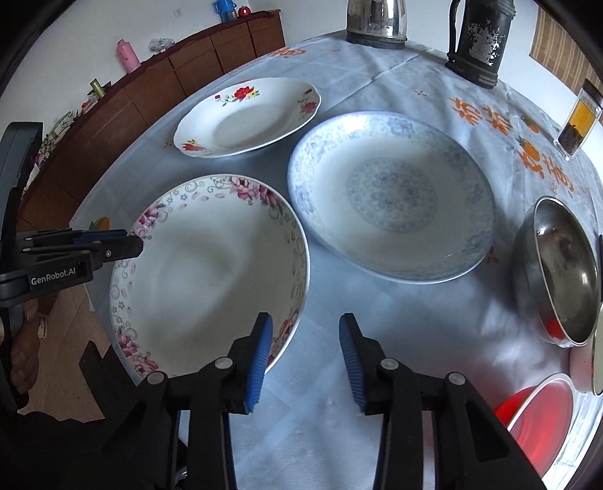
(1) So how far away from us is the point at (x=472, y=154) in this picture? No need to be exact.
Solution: 0.20 m
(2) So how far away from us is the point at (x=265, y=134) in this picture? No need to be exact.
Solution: 0.23 m
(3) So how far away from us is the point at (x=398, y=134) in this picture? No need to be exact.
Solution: 0.20 m
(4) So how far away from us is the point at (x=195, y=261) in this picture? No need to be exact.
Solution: 0.18 m
